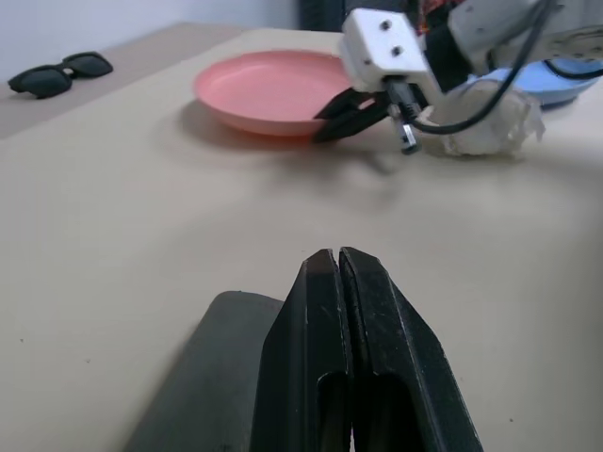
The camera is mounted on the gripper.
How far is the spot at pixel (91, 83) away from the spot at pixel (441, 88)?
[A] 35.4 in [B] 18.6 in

B

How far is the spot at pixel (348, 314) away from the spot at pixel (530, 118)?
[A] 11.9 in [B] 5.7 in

A

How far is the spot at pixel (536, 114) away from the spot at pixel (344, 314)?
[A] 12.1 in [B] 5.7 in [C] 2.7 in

A

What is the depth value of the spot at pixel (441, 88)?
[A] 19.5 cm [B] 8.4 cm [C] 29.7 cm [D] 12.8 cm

C

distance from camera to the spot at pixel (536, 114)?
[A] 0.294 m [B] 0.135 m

A

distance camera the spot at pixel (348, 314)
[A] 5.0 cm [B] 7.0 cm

B

